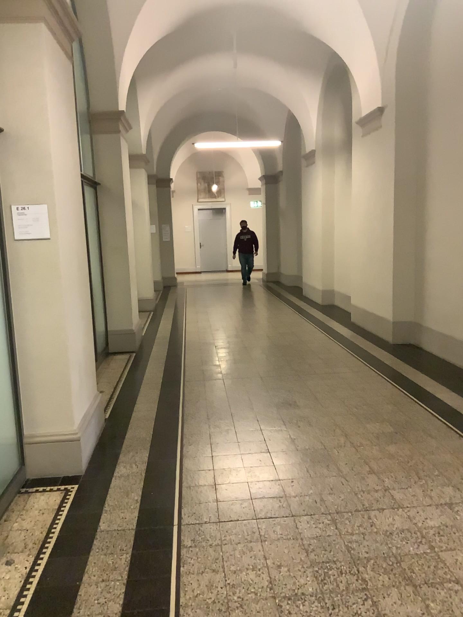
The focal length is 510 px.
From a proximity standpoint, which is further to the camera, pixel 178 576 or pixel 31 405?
pixel 31 405

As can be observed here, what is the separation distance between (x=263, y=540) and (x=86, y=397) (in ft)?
5.72

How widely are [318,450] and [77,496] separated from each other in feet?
5.25

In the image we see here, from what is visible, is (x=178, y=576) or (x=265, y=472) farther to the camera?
(x=265, y=472)

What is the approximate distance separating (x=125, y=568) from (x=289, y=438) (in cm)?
168

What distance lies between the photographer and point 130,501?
2.95m

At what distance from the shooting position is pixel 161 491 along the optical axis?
9.99 ft

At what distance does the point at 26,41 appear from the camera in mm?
3002

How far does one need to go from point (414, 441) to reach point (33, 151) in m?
3.17

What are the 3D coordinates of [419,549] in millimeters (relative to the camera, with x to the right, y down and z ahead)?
(898, 1177, 2438)

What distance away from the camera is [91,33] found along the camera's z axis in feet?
12.9

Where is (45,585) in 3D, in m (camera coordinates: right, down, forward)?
(-0.82, 1.26, 2.28)

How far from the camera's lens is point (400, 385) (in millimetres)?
4797

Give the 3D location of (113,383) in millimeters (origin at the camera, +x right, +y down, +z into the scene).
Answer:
(-1061, 738, 4648)

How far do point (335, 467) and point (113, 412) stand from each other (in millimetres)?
2017

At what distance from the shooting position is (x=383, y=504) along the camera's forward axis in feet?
9.33

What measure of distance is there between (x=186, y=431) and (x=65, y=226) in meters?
1.78

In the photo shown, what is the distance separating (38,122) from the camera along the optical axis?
3.04 meters

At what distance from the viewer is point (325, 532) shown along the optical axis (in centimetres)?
260

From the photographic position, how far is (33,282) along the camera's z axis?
320 cm
